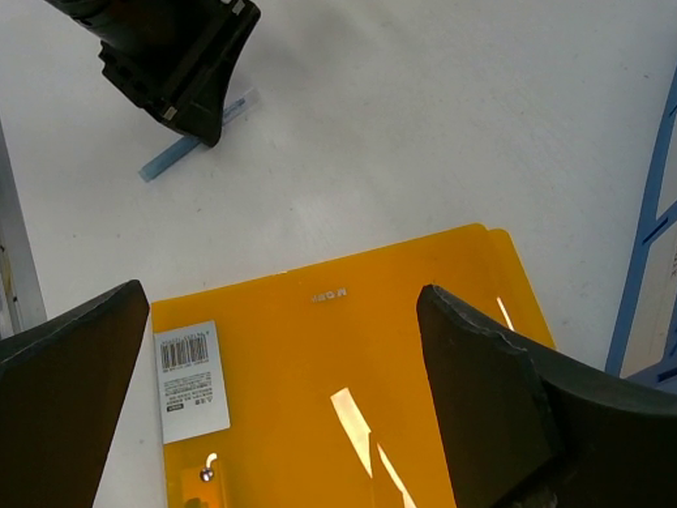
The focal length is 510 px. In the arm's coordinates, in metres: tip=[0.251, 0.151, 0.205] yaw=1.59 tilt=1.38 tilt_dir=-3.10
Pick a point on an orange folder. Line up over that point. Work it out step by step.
Orange folder: pixel (326, 457)
Spot straight below the gripper: (331, 409)
Error right in the image ≈ -0.004 m
Error up in the image ≈ -0.027 m
Image right, in the arm's axes = (cos(yaw), sin(yaw)) = (cos(1.59), sin(1.59)) = (-0.019, 1.000)
Image up, in the arm's axes = (-sin(yaw), cos(yaw)) = (-1.000, -0.019)
Move = error right × image right + error up × image up = -0.004 × (-0.019, 1.000) + (-0.027) × (-1.000, -0.019) = (0.027, -0.003) m
Target = tip + move = (0.251, 0.151) + (0.027, -0.003) = (0.278, 0.148) m
Length of the move = √(0.027² + (-0.003)²) = 0.027 m
Already lined up (within 0.02 m)? 0.027 ≥ 0.02, so no
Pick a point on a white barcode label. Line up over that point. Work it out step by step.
White barcode label: pixel (191, 381)
Spot straight below the gripper: (331, 409)
Error right in the image ≈ -0.088 m
Error up in the image ≈ 0.018 m
Image right, in the arm's axes = (cos(yaw), sin(yaw)) = (cos(1.59), sin(1.59)) = (-0.019, 1.000)
Image up, in the arm's axes = (-sin(yaw), cos(yaw)) = (-1.000, -0.019)
Move = error right × image right + error up × image up = -0.088 × (-0.019, 1.000) + 0.018 × (-1.000, -0.019) = (-0.016, -0.088) m
Target = tip + move = (0.251, 0.151) + (-0.016, -0.088) = (0.235, 0.063) m
Length of the move = √((-0.016)² + (-0.088)²) = 0.089 m
Already lined up (within 0.02 m)? 0.089 ≥ 0.02, so no
